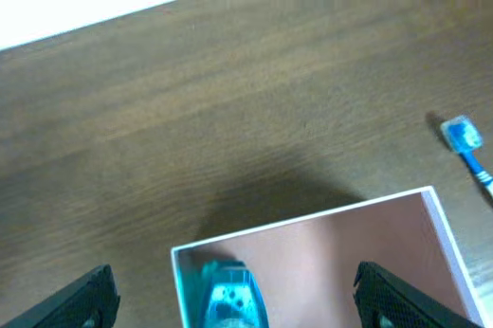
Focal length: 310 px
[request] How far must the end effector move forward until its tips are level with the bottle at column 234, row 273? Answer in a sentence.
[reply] Looking down the gripper's axis, the fingertips are behind the bottle at column 234, row 273 by 6.0 cm.
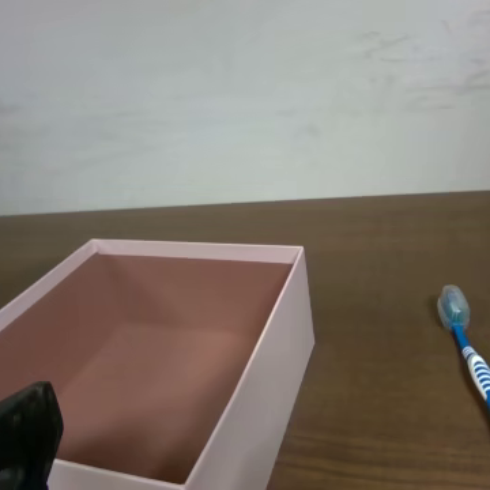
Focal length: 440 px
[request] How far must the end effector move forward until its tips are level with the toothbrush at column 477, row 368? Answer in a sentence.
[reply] Looking down the gripper's axis, the fingertips are behind the toothbrush at column 477, row 368 by 17.0 cm.
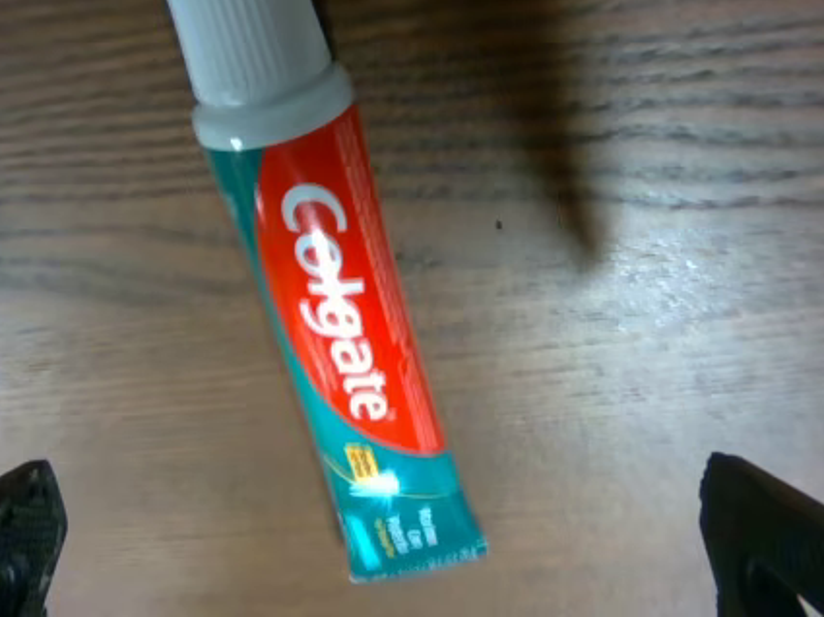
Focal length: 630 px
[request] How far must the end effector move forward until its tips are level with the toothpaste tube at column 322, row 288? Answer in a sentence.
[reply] Looking down the gripper's axis, the fingertips are behind the toothpaste tube at column 322, row 288 by 0.9 cm.
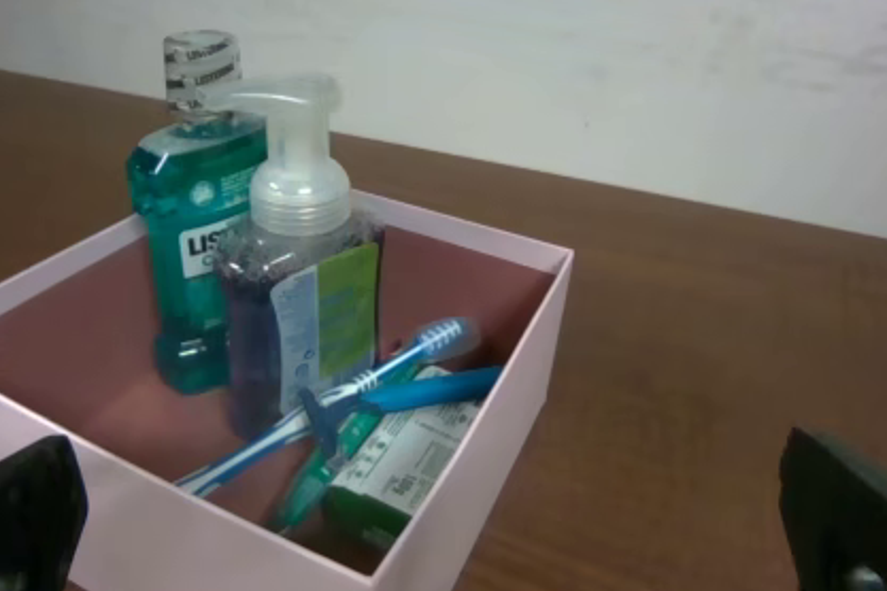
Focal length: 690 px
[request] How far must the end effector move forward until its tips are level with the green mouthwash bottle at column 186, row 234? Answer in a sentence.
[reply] Looking down the gripper's axis, the fingertips are behind the green mouthwash bottle at column 186, row 234 by 20.6 cm.
